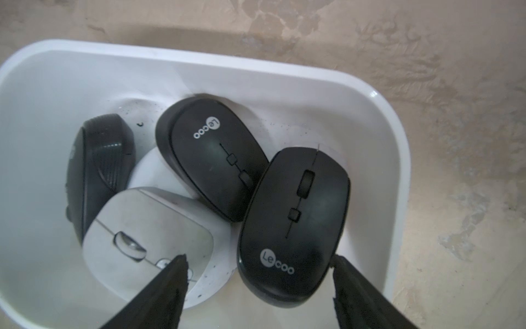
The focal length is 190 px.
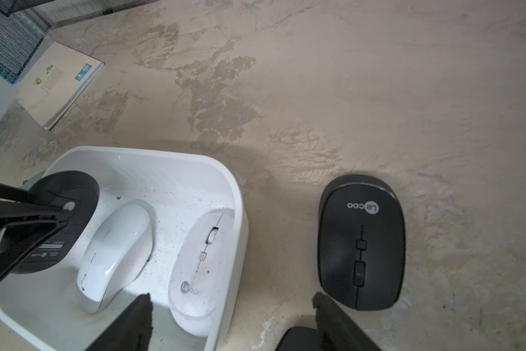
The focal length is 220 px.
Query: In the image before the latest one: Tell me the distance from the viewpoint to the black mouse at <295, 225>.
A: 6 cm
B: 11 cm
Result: B
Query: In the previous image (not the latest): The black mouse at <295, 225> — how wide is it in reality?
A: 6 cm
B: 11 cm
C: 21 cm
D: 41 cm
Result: A
